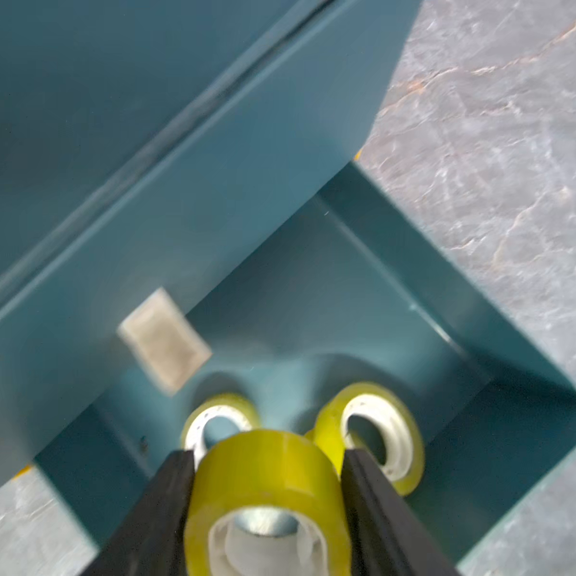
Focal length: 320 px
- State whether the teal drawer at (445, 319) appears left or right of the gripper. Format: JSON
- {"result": "right"}
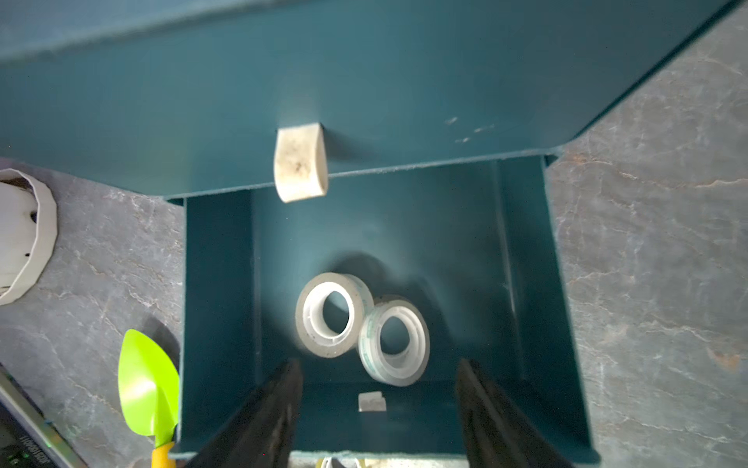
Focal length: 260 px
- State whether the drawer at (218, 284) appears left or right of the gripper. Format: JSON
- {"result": "left"}
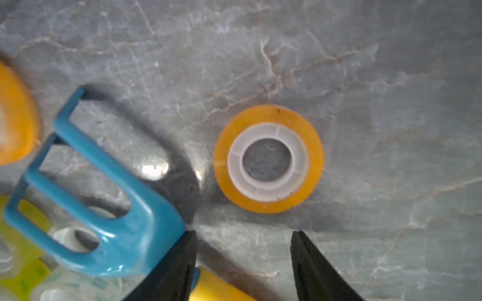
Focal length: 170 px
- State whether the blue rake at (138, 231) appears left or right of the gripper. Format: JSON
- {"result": "left"}
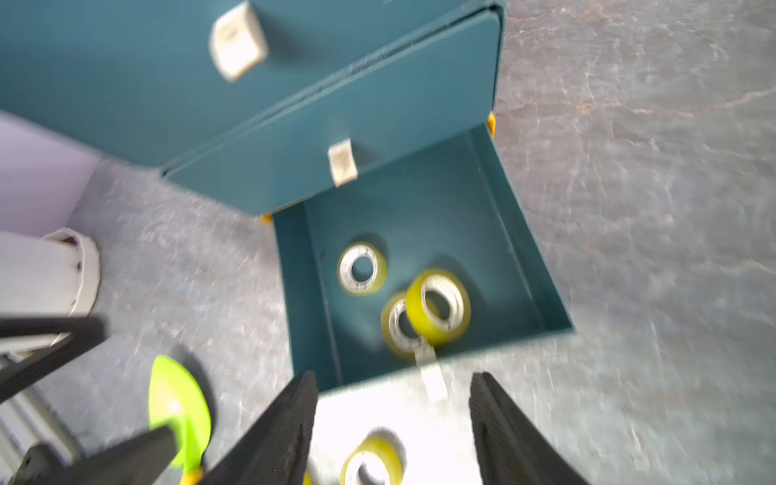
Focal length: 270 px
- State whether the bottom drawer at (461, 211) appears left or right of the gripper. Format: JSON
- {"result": "right"}
